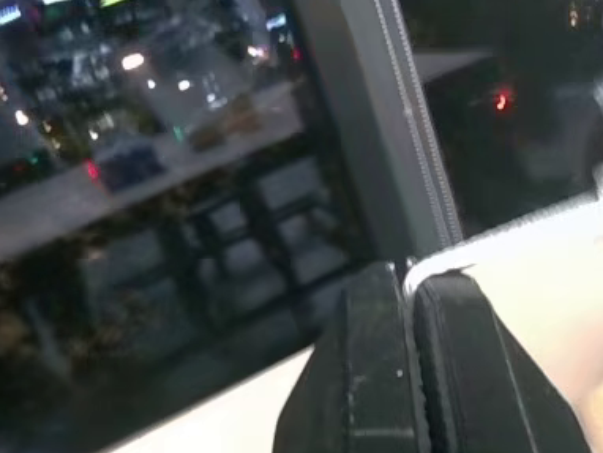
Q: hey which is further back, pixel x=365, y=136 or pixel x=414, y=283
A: pixel x=365, y=136
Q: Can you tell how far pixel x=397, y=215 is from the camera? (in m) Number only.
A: 0.874
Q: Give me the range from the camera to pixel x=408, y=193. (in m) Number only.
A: 0.865
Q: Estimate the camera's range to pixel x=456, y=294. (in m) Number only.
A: 0.082
